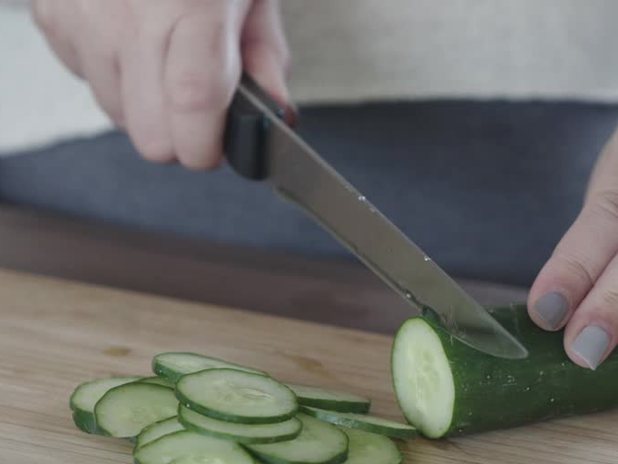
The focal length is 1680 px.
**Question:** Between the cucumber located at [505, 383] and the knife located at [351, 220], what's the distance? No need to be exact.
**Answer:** Approximately 9 cm.

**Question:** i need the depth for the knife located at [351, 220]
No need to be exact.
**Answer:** Approximately 67 cm.

